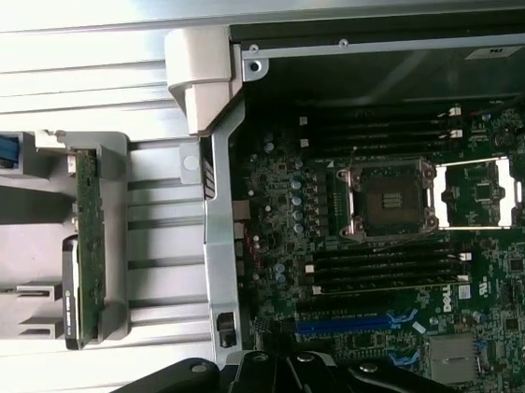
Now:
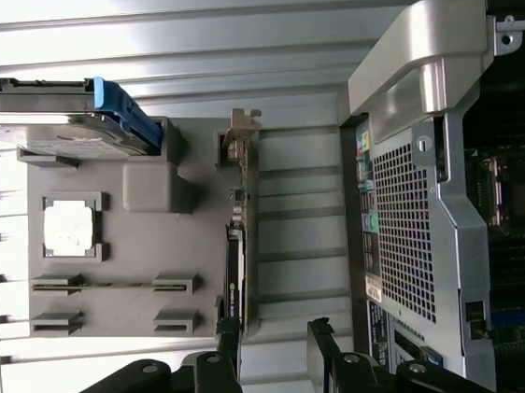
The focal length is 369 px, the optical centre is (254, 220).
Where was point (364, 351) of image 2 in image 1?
hidden
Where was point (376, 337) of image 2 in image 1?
hidden
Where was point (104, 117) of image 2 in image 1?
out of view
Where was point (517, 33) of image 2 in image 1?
[264, 60]
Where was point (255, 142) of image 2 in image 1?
[122, 154]
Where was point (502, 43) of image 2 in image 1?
[250, 70]
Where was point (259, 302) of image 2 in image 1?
[129, 307]
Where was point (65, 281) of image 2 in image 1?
out of view
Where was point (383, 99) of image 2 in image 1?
hidden
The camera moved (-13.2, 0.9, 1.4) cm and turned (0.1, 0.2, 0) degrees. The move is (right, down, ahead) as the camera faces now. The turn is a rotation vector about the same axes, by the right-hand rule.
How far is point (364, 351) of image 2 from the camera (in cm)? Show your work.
In image 1: hidden, so can't triangulate
Depth by eye ≈ 34.1 cm
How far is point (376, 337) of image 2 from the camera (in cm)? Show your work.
In image 1: hidden, so can't triangulate
Depth by eye ≈ 34.0 cm
